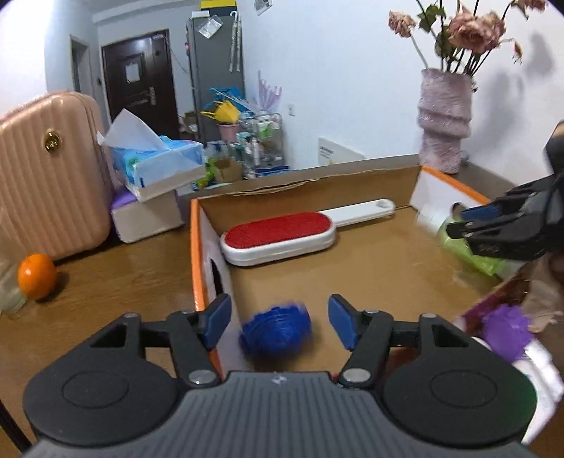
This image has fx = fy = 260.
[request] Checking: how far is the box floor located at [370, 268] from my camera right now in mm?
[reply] It's roughly 270 millimetres from the lens.
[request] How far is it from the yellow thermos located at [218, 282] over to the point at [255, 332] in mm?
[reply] The camera can't see the yellow thermos from here.
